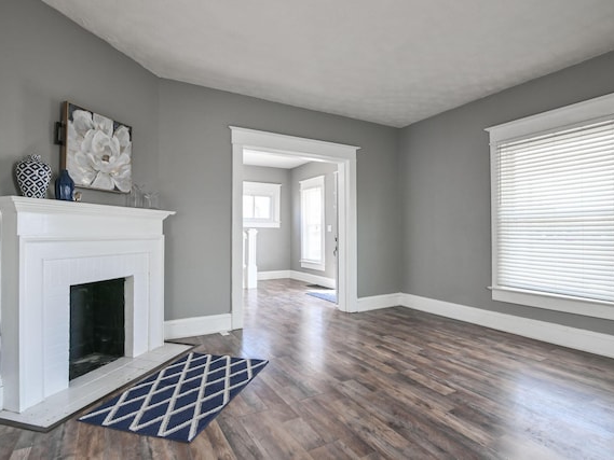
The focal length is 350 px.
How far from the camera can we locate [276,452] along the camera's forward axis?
5.51 feet

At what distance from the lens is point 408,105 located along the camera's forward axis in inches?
169

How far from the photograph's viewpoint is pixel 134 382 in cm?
243

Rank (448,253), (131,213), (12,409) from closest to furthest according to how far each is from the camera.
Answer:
(12,409)
(131,213)
(448,253)

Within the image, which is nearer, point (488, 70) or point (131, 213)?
point (131, 213)

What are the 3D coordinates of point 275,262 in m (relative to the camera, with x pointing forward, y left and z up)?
(8.09, 0.72, -0.75)

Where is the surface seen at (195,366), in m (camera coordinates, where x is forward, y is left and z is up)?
(2.73, 0.87, -1.07)

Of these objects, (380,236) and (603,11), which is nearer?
(603,11)

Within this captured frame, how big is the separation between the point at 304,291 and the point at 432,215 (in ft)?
8.94

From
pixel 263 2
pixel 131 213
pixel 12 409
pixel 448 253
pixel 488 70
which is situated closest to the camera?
pixel 12 409

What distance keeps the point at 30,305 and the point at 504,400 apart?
2979mm

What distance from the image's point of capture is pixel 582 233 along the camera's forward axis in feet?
10.4

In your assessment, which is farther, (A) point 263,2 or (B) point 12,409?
(A) point 263,2

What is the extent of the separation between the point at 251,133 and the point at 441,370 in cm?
304

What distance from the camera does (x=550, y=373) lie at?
8.71 feet

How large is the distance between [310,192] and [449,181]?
142 inches

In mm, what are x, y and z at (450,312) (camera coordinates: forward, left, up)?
(4407, -1816, -1050)

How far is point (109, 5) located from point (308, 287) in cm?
537

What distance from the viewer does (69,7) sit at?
2.46 m

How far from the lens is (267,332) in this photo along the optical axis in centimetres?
374

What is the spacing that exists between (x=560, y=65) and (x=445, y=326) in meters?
2.86

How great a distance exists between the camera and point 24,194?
2160 mm

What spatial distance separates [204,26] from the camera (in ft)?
8.76
